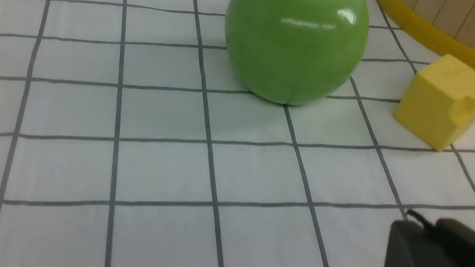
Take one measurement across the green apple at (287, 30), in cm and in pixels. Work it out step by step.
Physical size ≈ 7.5 cm
Edge pixels: (226, 18), (364, 46)
Apparent size = √((364 − 226)² + (46 − 18)²) = 141 px
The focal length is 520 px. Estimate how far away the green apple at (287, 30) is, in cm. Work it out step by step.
Depth = focal length × physical size ÷ apparent size = 520 × 7.5 ÷ 141 = 27.7 cm
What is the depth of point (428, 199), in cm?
27.2
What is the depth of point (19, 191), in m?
0.235
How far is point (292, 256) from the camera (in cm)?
23.6
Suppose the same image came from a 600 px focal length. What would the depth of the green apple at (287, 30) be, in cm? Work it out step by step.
Depth = focal length × physical size ÷ apparent size = 600 × 7.5 ÷ 141 = 31.9 cm
